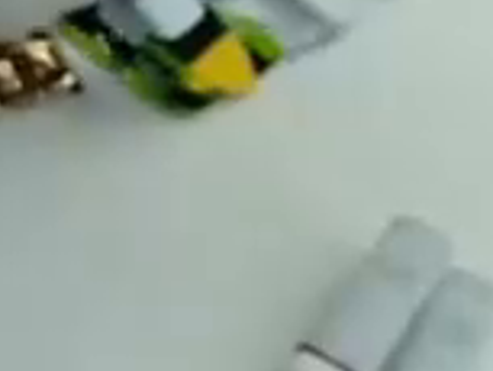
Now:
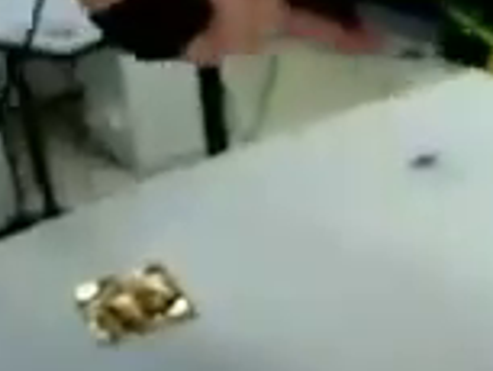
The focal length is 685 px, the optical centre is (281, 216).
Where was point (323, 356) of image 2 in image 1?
[227, 160]
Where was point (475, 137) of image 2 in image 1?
out of view
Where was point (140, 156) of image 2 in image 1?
out of view
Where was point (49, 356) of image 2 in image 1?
out of view
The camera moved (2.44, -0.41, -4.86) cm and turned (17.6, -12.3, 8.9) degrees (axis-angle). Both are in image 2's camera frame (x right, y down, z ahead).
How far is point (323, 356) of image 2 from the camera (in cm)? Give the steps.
Same point in image 1: (227, 160)
Lens distortion: small
Without the rotation = (227, 160) rotated by (-17.6, 12.3, -8.9) degrees = (384, 371)
Shift in x = 384 - 323 = 61 px
Pixels from centre = 384 - 281 = 103 px
Depth = (focal length · move right - pixels from centre · move ahead) / shift = (685 · 2.44 - 103 · (-4.86)) / 61 = (1671.4 - (-500.58)) / 61 = 2171.98 / 61 = 35.6 cm
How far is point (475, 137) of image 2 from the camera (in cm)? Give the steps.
Same point in image 1: out of view, so can't triangulate
Estimated depth ≈ 61.0 cm
